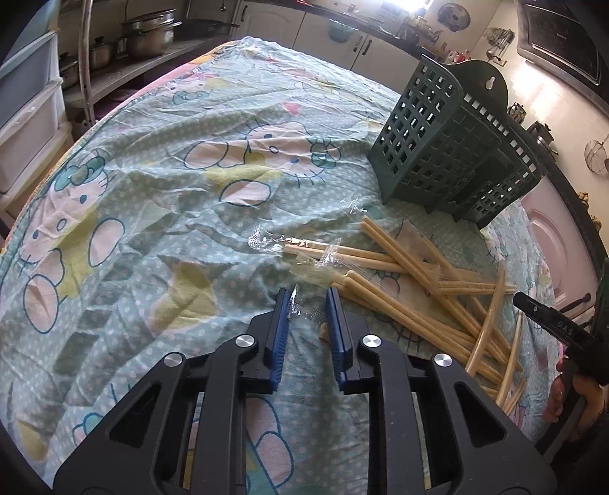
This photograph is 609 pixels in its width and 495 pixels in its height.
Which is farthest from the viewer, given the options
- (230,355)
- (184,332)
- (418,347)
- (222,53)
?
(222,53)

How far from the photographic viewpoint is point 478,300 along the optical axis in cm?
16.7

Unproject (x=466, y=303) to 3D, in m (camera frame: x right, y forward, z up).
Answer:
(0.135, 0.157, -0.051)

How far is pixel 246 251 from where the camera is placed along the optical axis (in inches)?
4.97

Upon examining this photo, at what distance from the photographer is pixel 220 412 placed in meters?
0.047

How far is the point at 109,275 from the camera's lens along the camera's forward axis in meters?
0.091

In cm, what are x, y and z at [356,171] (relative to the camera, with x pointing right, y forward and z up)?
(4.8, 20.2, 6.4)

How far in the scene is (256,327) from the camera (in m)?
0.091

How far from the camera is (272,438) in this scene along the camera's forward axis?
0.079m

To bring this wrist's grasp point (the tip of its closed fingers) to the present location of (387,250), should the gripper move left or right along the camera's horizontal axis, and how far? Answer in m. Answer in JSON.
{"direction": "right", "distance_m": 0.057}

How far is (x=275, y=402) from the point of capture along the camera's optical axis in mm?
90

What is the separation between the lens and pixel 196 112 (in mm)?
177

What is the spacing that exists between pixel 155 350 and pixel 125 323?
0.068 feet

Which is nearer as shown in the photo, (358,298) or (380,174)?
(358,298)

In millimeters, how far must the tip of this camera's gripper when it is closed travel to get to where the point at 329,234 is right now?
48

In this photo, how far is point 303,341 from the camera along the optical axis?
0.361 ft

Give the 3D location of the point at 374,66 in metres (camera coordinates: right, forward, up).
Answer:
(0.461, 1.168, 1.157)

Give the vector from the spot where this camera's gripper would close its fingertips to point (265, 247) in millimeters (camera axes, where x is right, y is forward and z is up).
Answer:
(-22, 1, 32)

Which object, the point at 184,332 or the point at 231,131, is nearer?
the point at 184,332

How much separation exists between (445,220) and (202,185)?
0.747 ft

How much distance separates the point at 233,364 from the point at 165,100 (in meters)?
0.246

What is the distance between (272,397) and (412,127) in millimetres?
205

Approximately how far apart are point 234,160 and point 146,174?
0.215ft

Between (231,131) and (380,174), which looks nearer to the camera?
(231,131)

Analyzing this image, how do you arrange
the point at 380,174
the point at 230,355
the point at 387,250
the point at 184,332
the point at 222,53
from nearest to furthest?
1. the point at 230,355
2. the point at 184,332
3. the point at 387,250
4. the point at 380,174
5. the point at 222,53

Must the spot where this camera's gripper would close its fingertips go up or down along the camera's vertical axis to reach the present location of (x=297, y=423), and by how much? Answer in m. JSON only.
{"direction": "down", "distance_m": 0.050}

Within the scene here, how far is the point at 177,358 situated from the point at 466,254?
247 mm
